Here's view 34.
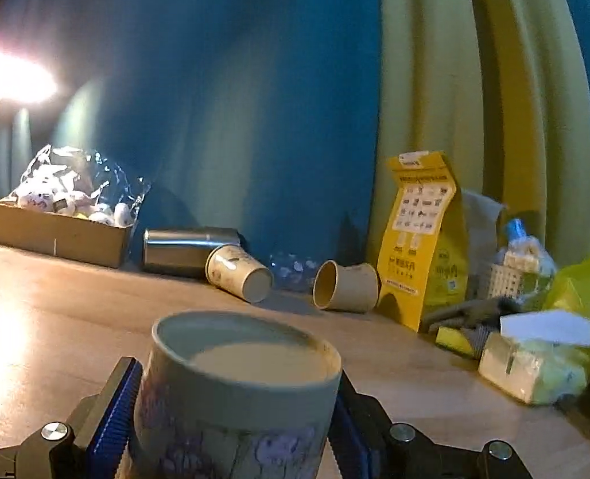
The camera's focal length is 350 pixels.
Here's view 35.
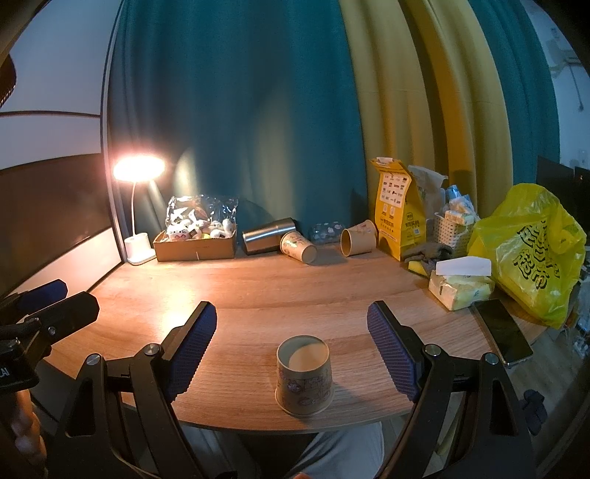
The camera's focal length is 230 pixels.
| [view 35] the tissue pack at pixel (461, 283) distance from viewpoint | 324 millimeters |
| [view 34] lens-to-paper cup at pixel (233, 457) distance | 69 millimeters |
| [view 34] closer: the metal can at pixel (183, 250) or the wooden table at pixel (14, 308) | The wooden table |
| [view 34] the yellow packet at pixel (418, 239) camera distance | 503 millimeters |
